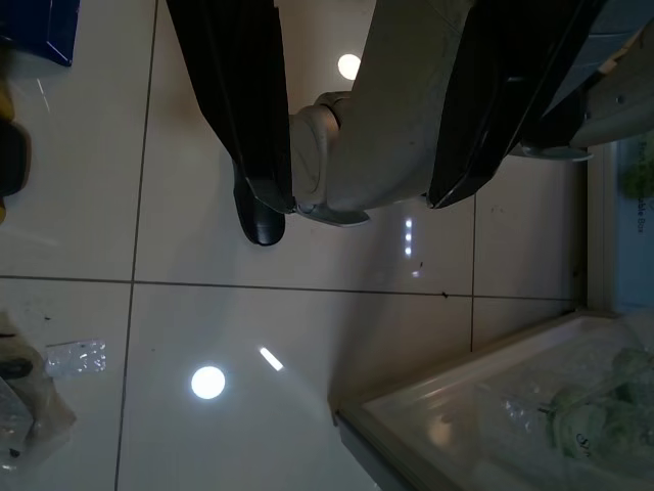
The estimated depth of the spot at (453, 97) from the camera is 91 mm.
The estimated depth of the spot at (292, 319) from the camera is 615 mm.
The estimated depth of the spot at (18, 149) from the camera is 486 mm.
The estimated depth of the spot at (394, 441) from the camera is 489 mm.
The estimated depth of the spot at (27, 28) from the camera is 471 mm.
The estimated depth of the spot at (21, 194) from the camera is 504 mm.
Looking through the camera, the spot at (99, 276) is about 531 mm away.
